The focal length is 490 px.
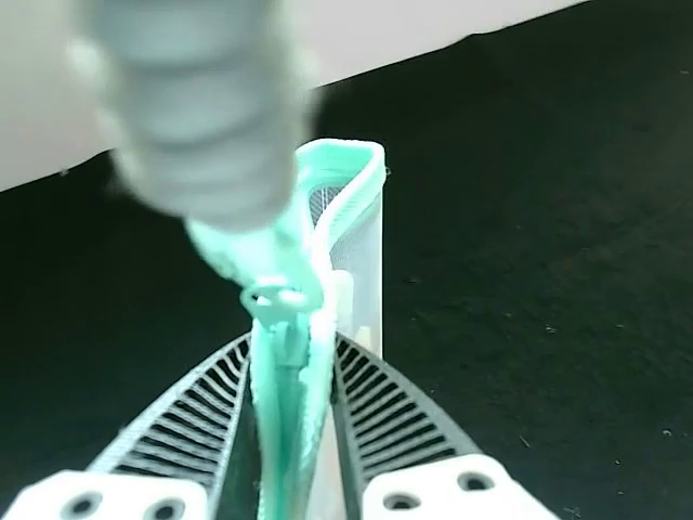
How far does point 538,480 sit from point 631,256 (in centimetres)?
15.9

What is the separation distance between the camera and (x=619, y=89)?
1.402ft

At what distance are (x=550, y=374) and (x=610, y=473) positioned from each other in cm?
6.5

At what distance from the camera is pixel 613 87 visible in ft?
1.418

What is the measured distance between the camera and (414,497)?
7.4 centimetres

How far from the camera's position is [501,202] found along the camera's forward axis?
0.424 meters

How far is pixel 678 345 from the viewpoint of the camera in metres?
0.284

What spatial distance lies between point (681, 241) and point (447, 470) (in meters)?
0.318

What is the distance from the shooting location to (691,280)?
0.984 ft

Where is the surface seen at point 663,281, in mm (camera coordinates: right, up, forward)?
(206, -17, 309)

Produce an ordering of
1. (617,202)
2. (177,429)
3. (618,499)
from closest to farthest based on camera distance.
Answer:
1. (177,429)
2. (618,499)
3. (617,202)

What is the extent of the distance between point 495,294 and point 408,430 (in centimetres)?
30.3

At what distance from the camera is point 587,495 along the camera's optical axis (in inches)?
10.54

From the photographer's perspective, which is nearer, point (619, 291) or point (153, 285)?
point (619, 291)

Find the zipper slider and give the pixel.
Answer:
[276, 298]

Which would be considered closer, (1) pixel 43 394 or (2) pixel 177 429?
(2) pixel 177 429

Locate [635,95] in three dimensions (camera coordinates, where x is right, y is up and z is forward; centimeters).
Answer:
(25.1, 13.2, 41.3)

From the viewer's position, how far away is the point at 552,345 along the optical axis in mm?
324
